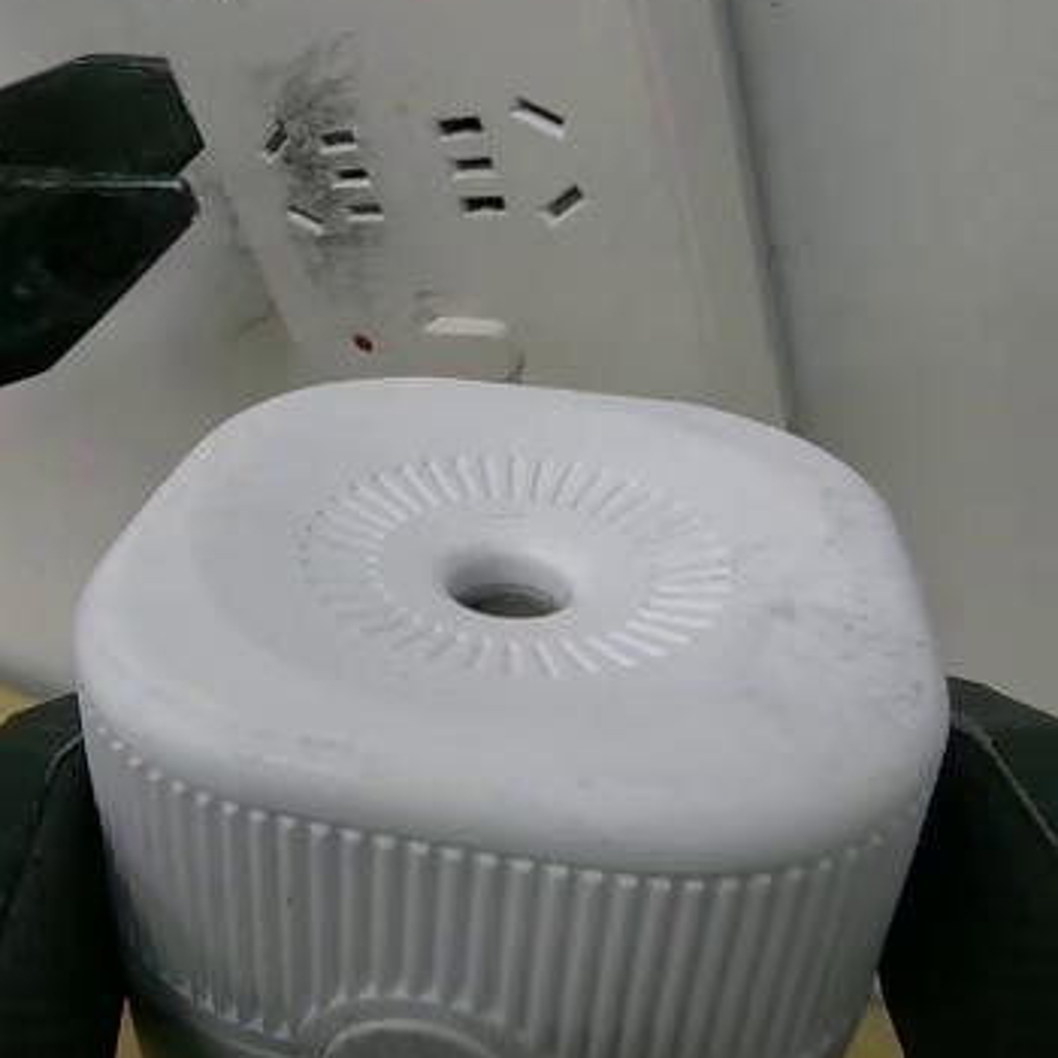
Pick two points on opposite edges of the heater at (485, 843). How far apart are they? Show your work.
Real size ≈ 5.0 cm
Edges: (104, 843), (917, 843)
Size in the image = 917 − 104 = 813 px
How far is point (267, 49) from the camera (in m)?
0.164
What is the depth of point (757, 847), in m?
0.062
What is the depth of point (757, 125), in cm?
18.1
